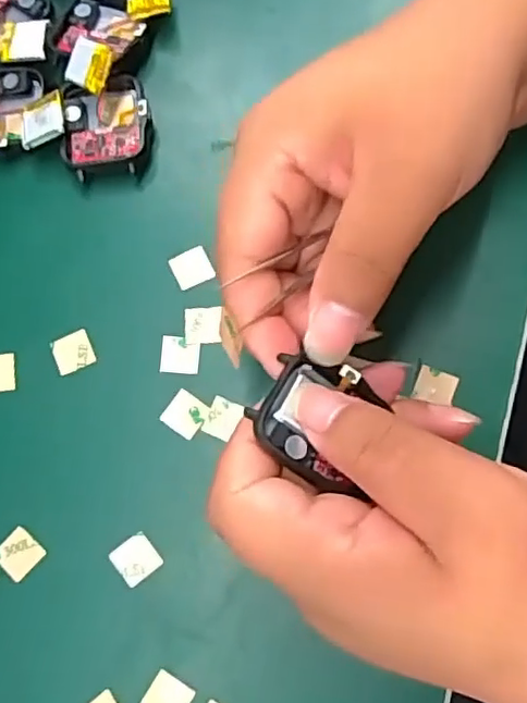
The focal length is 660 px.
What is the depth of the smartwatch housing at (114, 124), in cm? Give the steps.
Opposite edges: (114, 77), (114, 173)
Actual size ≈ 4.2 cm
Apparent size = 173 − 77 = 96 px
Distance = focal length × actual size / apparent size = 660 × 4.2 / 96 = 28.9 cm
